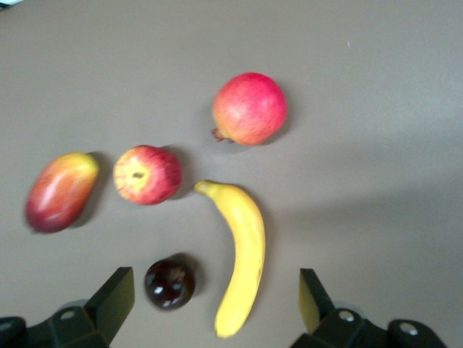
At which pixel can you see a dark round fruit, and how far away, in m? (170, 283), 0.32 metres
